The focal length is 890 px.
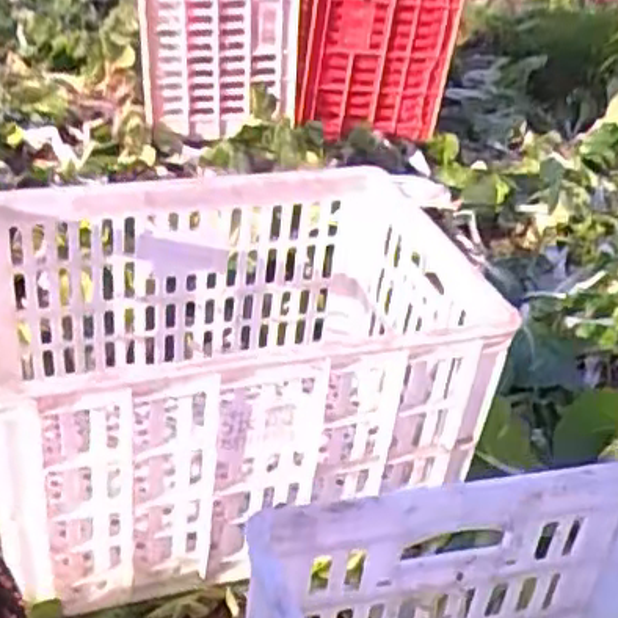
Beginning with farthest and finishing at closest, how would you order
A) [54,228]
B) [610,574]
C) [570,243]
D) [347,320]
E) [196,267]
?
[570,243] > [347,320] > [196,267] > [54,228] > [610,574]

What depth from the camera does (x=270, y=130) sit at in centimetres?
161.5

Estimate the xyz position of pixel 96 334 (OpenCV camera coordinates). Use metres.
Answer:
(-0.260, 0.032, 1.071)

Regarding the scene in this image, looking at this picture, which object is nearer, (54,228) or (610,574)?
(610,574)

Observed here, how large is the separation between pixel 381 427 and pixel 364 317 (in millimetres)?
307

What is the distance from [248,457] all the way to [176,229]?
31.7cm

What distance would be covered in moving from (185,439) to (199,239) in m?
0.311

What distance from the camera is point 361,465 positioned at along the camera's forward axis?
88.1 centimetres

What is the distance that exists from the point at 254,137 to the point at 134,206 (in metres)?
0.738

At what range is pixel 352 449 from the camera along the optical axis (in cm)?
87.6

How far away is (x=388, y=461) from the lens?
918mm

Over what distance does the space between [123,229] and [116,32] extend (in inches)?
50.84

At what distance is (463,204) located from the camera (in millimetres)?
1599

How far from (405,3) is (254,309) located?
0.812 meters

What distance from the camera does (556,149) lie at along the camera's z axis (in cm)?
191.2

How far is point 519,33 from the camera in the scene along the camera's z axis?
2.430 m

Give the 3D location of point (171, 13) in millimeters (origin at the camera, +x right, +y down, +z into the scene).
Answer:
(-254, -545, 1636)

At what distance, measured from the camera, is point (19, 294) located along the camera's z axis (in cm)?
101.6

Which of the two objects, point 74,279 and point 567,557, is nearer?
point 567,557

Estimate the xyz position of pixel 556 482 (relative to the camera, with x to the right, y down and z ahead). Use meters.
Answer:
(0.182, 0.128, 0.665)

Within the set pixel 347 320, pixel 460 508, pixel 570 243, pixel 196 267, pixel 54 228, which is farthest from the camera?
pixel 570 243

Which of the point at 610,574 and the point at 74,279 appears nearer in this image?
the point at 610,574

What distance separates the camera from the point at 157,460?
0.802m
